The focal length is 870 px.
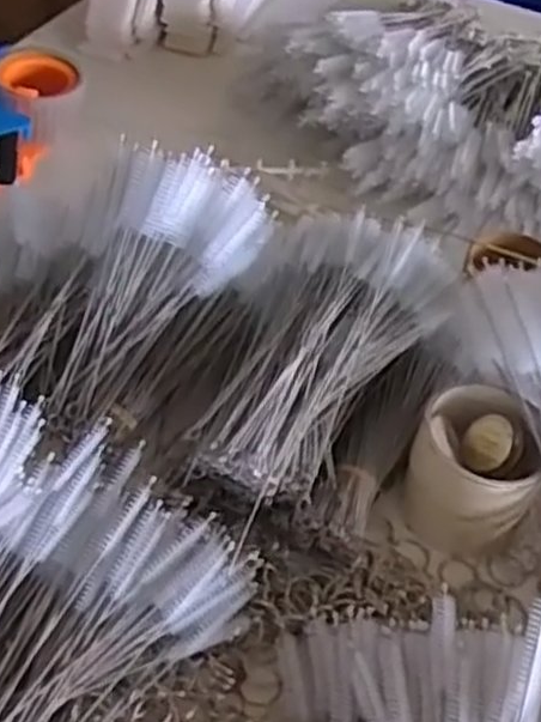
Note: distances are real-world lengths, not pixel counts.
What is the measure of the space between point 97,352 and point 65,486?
0.348 ft

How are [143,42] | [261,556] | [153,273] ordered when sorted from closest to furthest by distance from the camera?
[261,556], [153,273], [143,42]

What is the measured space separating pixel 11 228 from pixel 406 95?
14.41 inches

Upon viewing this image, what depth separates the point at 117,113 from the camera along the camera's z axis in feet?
3.186

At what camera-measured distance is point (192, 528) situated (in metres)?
0.510

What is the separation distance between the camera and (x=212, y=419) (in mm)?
523

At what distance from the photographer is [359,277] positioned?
1.882 ft

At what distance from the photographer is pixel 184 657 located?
47.7cm

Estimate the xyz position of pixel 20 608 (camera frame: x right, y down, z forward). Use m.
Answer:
(-0.139, 0.138, 0.477)

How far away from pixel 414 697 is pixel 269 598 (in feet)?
0.347

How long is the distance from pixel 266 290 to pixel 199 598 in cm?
21.8

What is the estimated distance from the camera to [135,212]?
0.584 metres

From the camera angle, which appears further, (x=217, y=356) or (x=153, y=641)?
(x=217, y=356)

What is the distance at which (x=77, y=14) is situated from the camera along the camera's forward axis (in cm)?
96.9

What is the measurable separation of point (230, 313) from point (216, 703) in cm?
25.3

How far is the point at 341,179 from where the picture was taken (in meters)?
0.810

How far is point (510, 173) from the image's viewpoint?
78.3 centimetres

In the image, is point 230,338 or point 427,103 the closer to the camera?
point 230,338

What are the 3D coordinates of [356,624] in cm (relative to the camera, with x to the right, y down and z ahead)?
(4.7, 14.6, 47.9)

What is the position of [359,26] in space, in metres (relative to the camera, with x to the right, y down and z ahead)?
(0.087, -0.328, 0.872)

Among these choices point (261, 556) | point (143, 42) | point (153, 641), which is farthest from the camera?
point (143, 42)

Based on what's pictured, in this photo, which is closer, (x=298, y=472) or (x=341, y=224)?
(x=298, y=472)

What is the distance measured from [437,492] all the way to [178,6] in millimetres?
643
